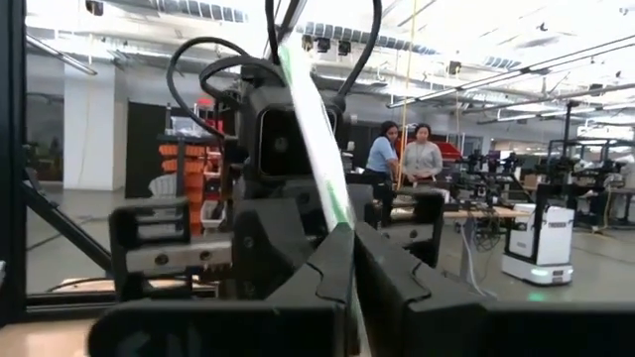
> Where along the depth axis is the spot at pixel 308,25, counting from the camera in meters? No need to be exact.
3.9
> Where along the depth axis is the spot at pixel 617,280, counting from the camera in meters? No need to be exact.
3.3
> Where along the depth axis is the spot at pixel 520,61, counting from the camera in meters? No need to be exact.
4.6
> Where along the depth axis is the spot at pixel 34,277, counting from the camera in meters? No need to be exact.
2.5
